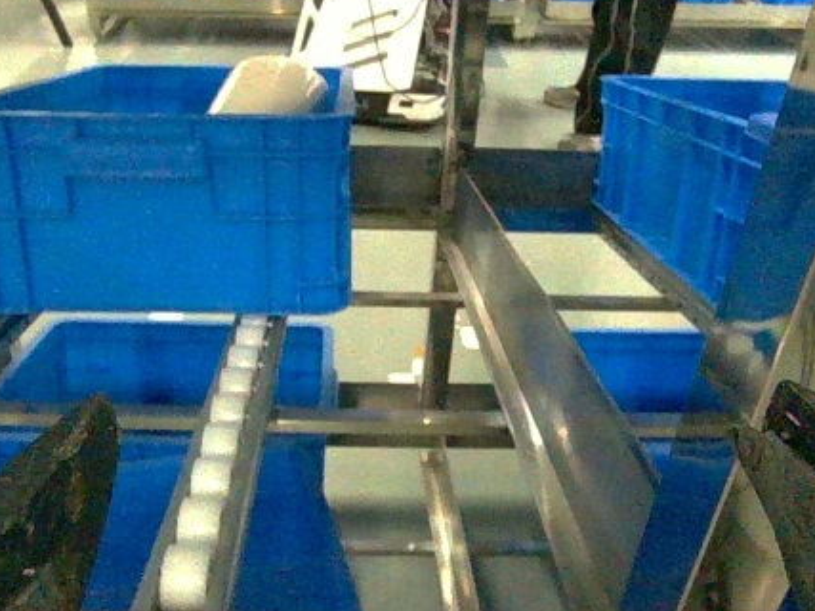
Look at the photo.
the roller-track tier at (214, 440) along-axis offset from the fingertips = 278 mm.
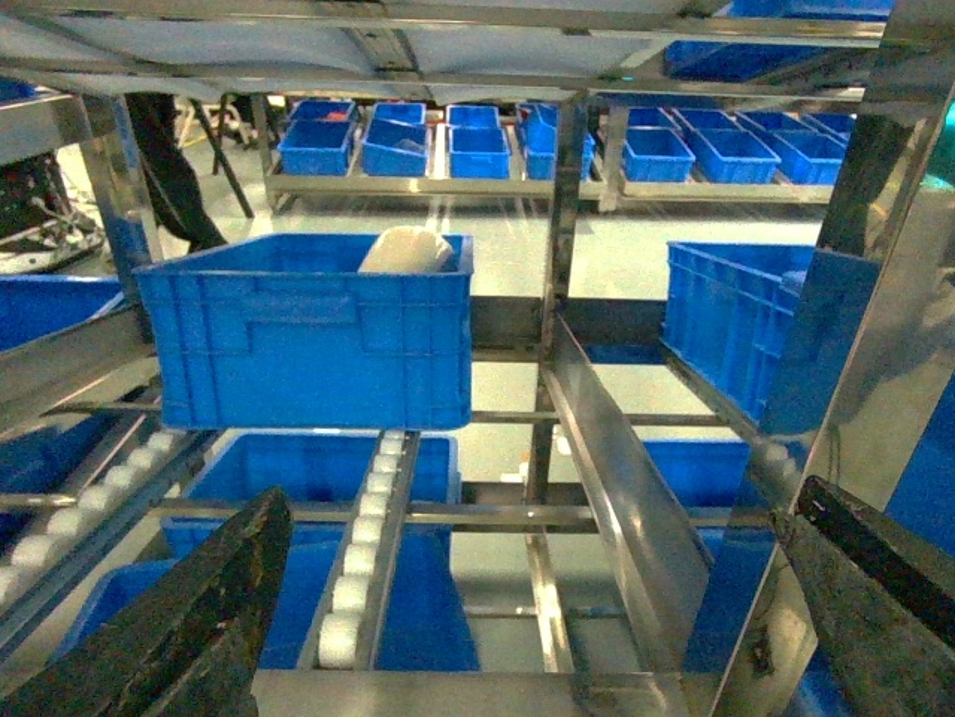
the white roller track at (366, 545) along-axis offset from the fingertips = 247 mm.
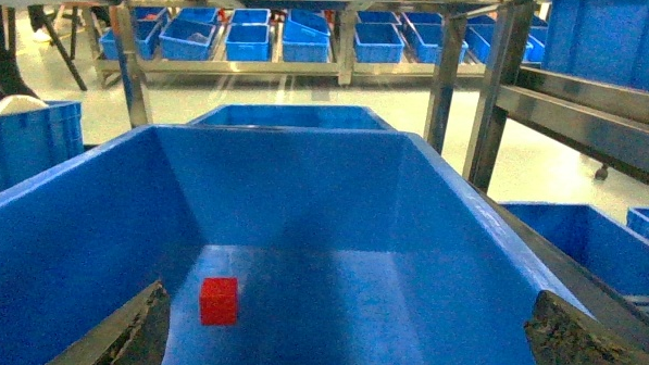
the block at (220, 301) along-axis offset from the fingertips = 249 mm.
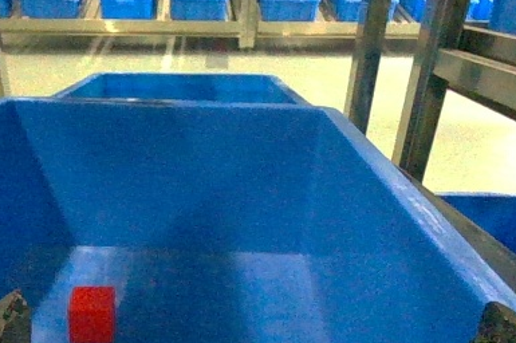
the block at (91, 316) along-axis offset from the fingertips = 248 mm.
